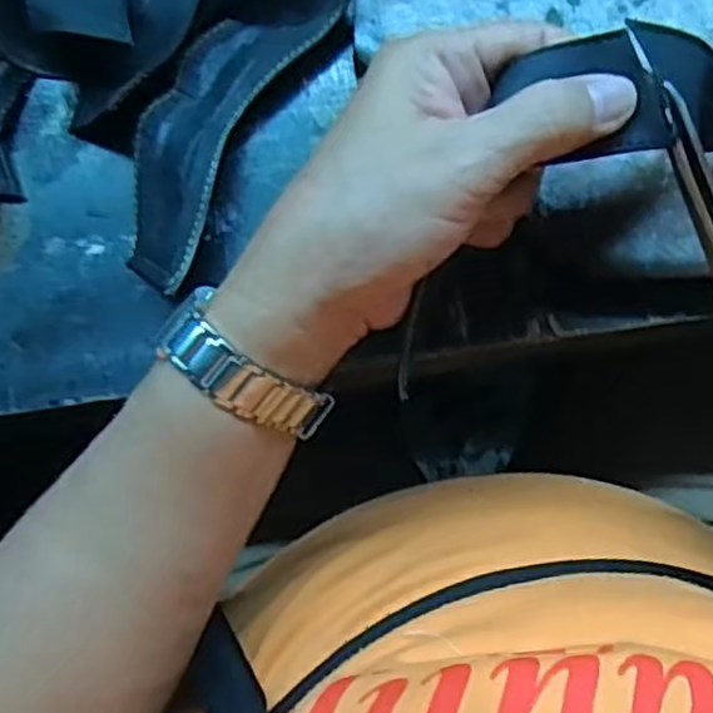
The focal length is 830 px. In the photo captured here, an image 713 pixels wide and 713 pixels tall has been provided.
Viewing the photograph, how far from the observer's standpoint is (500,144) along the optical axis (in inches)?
9.29

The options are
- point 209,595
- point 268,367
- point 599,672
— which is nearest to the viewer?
point 599,672

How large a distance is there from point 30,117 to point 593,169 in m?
0.22

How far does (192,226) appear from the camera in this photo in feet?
1.04

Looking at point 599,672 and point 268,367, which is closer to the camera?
point 599,672

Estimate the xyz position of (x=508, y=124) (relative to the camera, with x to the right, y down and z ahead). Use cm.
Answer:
(4.4, -6.5, 23.6)

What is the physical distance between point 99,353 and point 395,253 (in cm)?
14.6

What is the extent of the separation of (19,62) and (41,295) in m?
0.08

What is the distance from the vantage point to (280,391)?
26.4 cm

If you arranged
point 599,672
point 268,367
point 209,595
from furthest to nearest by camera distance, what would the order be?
1. point 209,595
2. point 268,367
3. point 599,672

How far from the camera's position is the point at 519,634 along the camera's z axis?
26.9cm

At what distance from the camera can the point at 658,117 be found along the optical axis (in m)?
0.25

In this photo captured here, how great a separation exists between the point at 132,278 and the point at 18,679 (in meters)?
0.15

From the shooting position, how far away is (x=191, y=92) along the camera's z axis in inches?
13.03

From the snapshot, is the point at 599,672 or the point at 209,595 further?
the point at 209,595

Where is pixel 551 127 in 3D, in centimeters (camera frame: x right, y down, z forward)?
(5.7, -6.6, 23.8)

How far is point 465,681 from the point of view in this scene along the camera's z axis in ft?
0.73

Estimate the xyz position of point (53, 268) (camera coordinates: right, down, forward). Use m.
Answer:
(-0.115, -0.033, 0.338)

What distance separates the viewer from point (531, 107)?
237mm

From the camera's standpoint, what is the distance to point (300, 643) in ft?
1.08

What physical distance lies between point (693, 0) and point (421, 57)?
139 mm

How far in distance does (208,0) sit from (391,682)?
25.1 centimetres
